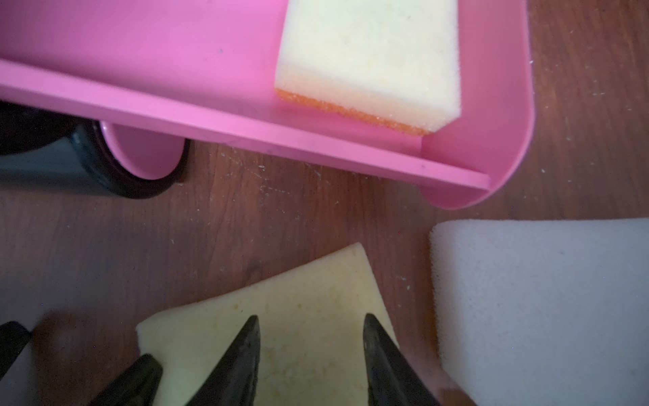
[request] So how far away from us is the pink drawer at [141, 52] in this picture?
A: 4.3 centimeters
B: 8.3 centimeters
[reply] B: 8.3 centimeters
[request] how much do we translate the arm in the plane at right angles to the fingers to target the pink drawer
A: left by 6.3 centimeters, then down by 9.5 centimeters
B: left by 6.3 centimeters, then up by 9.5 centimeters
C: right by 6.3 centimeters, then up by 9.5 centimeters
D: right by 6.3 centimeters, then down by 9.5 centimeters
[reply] B: left by 6.3 centimeters, then up by 9.5 centimeters
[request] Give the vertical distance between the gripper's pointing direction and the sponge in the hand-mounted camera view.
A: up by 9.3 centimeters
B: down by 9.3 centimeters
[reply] A: up by 9.3 centimeters
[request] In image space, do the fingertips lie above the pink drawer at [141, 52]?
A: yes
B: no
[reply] B: no
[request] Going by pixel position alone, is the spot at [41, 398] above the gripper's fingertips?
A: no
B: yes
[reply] A: no
